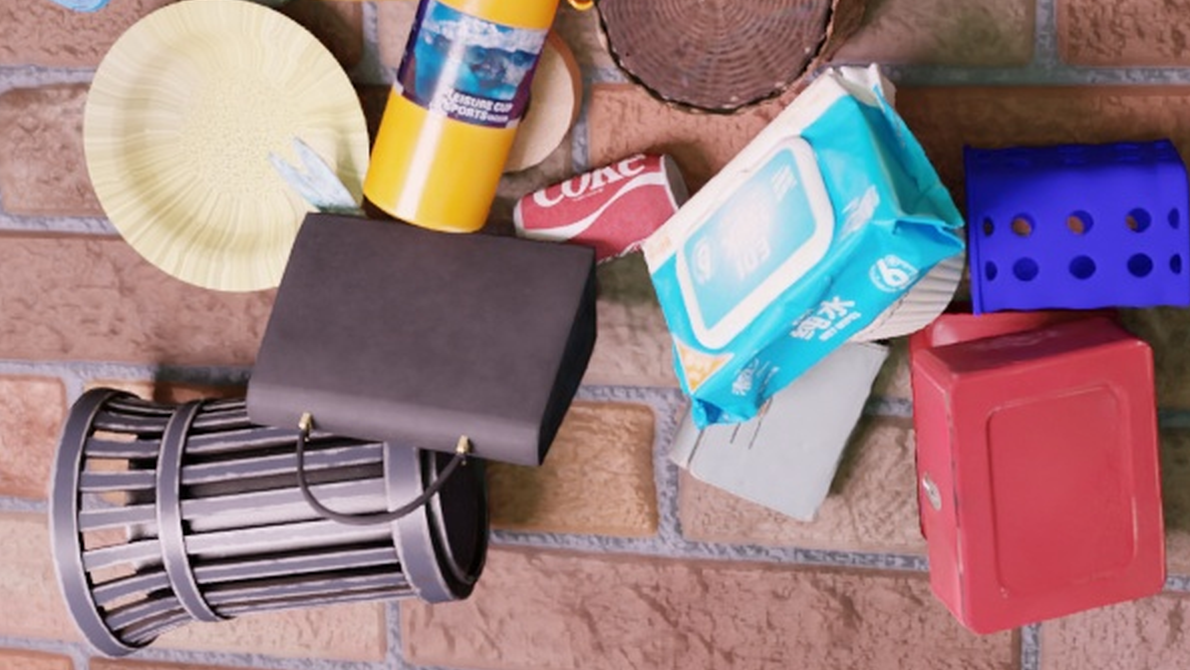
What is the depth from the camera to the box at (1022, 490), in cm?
102.3
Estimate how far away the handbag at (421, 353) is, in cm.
102.3
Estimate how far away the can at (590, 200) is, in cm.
109.1
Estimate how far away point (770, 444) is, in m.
1.06
